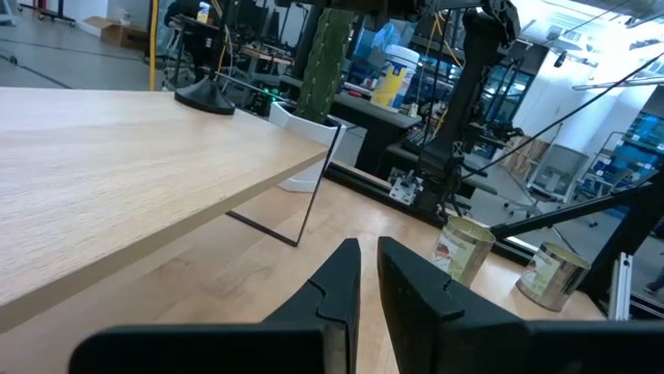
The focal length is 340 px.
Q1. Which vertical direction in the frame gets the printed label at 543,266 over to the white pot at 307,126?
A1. up

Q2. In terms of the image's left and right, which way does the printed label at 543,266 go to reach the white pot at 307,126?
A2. left

